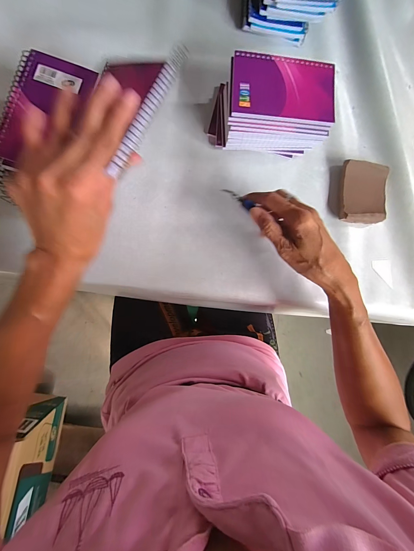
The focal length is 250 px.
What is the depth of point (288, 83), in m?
0.312
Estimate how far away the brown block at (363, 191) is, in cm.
37.4
